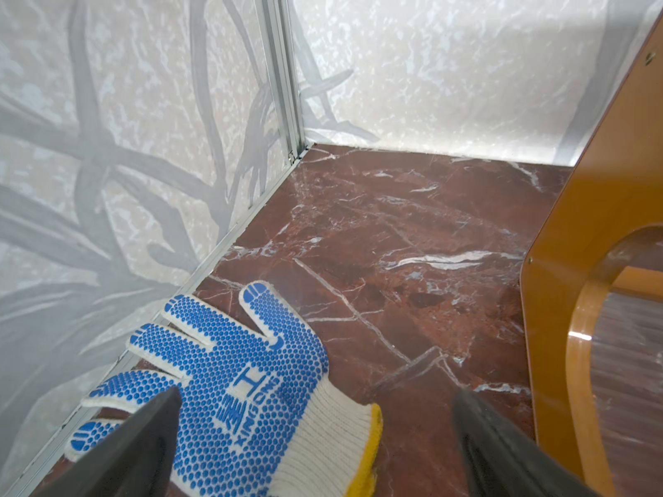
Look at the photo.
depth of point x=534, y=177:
13.6 inches
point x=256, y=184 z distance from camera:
17.0 inches
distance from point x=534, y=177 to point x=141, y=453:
16.5 inches
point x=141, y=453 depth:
2.9 inches
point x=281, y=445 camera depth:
6.7 inches
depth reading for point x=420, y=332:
8.7 inches
